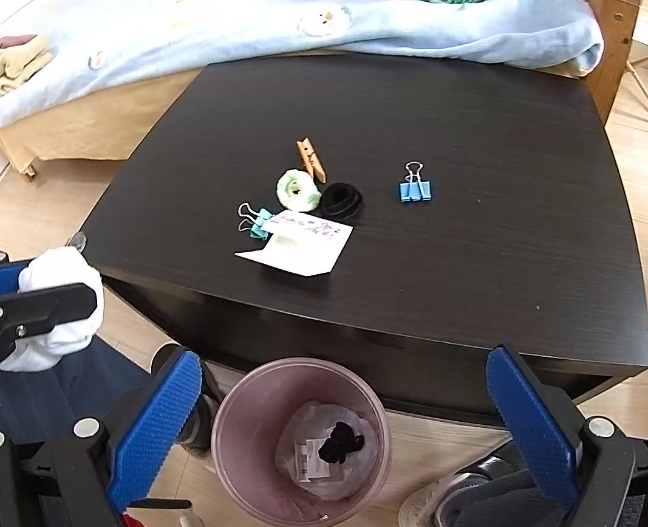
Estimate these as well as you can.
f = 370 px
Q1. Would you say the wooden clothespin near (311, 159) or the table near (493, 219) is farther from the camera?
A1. the wooden clothespin

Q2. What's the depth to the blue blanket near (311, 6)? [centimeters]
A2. 51.2 cm

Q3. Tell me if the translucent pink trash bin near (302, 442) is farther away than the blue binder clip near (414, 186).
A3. yes

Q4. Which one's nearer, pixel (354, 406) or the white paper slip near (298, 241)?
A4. the white paper slip near (298, 241)

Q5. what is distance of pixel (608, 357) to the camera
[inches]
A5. 8.2 in

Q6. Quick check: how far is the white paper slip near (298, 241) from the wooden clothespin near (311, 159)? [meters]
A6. 0.097 m

